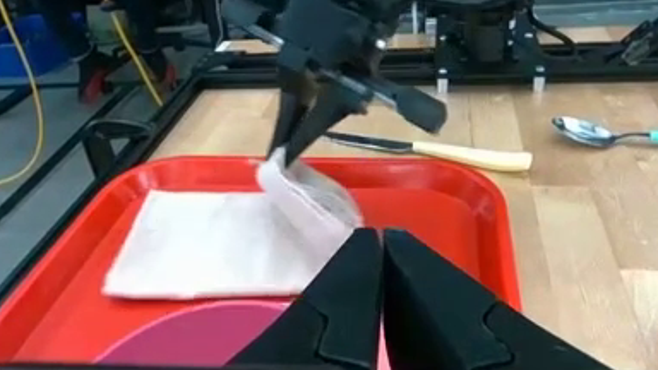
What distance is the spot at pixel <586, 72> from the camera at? Around 63.3 cm
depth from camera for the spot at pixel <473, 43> Around 65.0 cm
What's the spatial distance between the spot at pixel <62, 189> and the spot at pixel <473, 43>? Around 206.2 cm
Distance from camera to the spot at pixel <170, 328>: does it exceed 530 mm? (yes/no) No
